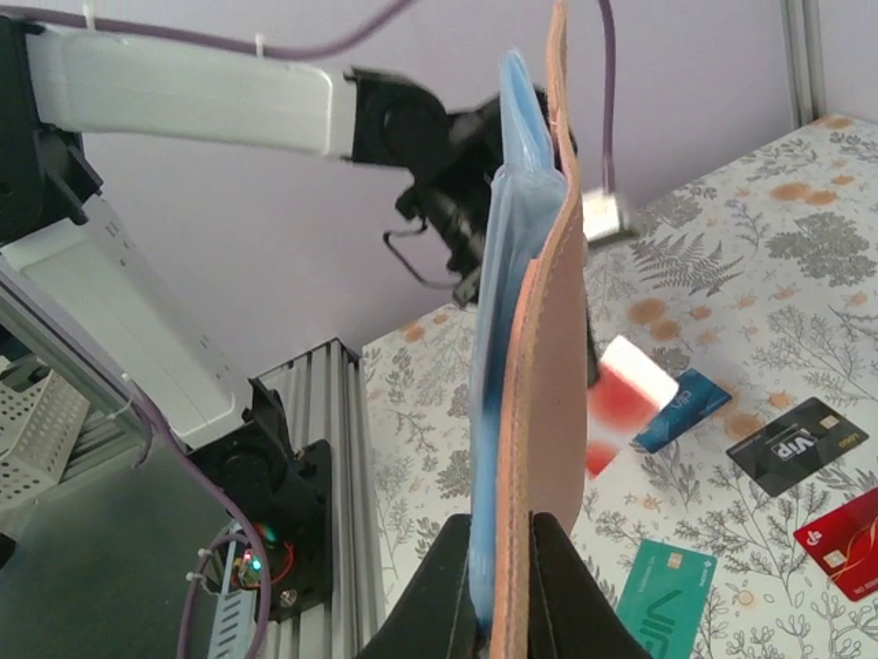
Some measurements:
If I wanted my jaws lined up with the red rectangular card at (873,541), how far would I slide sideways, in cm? Right by 22.8 centimetres.
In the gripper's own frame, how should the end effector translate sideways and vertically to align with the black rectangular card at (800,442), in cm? Right by 21.6 centimetres, down by 18.9 centimetres.
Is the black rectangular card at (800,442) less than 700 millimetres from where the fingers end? Yep.
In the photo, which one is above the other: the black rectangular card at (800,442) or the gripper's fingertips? The black rectangular card at (800,442).
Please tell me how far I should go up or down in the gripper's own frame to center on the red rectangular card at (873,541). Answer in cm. Down by 20.2 centimetres.
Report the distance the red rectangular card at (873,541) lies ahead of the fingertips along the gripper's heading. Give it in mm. ~210 millimetres.
